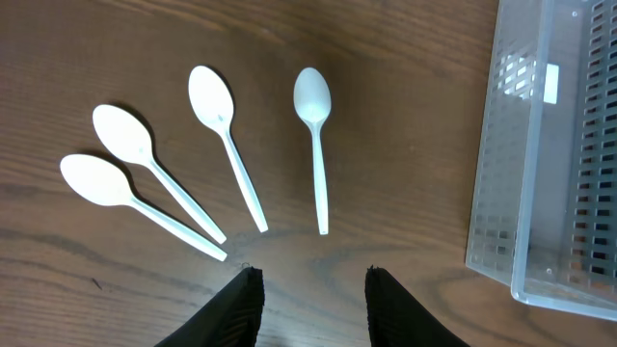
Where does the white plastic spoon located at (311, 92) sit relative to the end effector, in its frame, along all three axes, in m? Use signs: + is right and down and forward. 0.001, -0.007, 0.250
